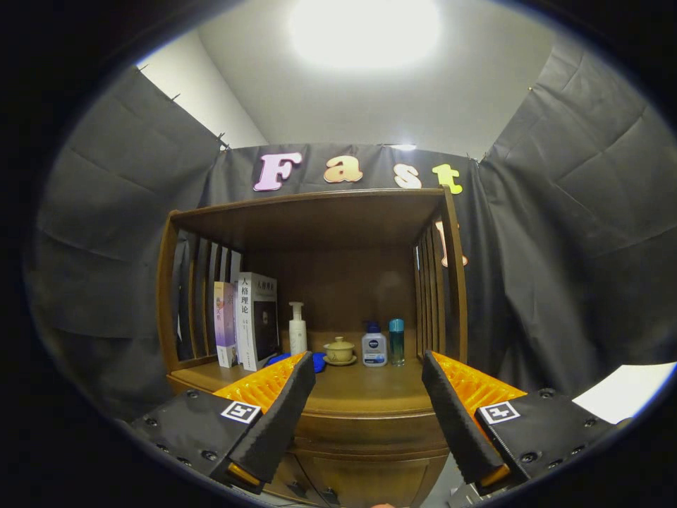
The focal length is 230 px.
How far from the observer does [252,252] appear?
29.45 inches

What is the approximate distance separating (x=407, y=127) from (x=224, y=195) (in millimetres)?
2276

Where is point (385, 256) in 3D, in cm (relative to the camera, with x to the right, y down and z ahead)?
(13.9, 0.8, 68.1)

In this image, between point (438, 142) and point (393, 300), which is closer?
point (393, 300)

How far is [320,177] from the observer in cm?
144.7

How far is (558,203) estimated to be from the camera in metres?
0.610

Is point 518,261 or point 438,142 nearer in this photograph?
point 518,261

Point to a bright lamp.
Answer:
(365,28)

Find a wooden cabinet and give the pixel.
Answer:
(369, 451)

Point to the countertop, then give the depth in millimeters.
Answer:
(369, 384), 394 millimeters

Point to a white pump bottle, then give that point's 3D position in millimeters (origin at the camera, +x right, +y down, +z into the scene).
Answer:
(297, 328), at (-109, 215, 560)

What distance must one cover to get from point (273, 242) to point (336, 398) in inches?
18.36

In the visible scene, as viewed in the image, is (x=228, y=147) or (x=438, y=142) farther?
(x=438, y=142)

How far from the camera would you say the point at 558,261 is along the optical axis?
60.8cm

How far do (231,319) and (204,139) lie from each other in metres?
1.492

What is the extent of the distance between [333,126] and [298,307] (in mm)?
2803

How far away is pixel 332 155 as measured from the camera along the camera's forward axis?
4.981 feet

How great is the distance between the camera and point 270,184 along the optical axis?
1373 mm

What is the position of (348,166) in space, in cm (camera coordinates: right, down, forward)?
(4.6, -68.8, 147.8)

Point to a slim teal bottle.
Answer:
(397, 341)

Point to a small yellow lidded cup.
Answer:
(340, 351)

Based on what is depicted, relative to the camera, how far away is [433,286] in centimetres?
42.8

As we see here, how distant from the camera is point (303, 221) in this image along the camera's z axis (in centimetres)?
46.5
